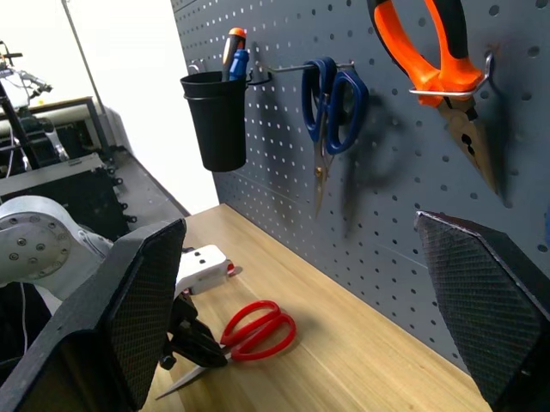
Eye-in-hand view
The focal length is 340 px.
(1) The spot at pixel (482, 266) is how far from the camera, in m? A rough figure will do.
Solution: ~0.07 m
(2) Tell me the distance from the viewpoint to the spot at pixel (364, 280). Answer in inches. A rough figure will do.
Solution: ~16 in
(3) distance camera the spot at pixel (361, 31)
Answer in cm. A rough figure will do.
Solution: ~28 cm
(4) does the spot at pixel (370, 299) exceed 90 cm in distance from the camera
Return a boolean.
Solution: False
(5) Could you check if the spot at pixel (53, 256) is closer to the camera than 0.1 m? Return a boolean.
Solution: False
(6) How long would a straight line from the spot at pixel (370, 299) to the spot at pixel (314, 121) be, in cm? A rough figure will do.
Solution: ~23 cm
